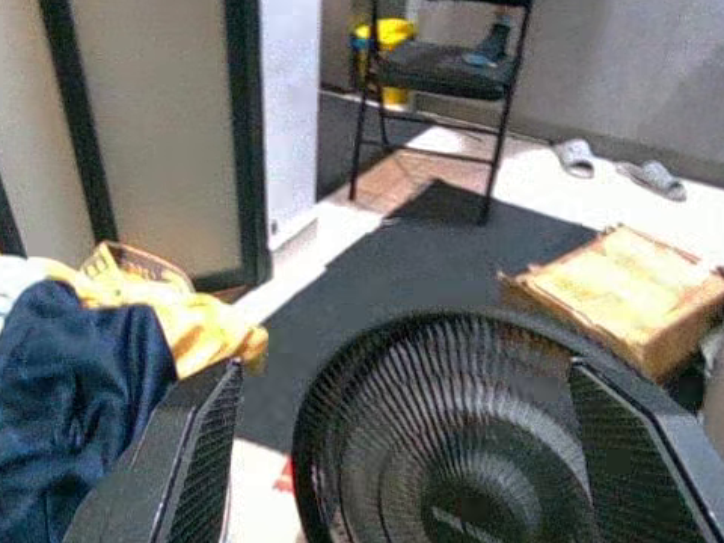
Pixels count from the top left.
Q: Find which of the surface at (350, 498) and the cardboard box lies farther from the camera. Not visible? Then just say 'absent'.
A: cardboard box
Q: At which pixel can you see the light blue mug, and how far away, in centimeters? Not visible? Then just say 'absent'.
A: absent
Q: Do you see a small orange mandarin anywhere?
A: Nope.
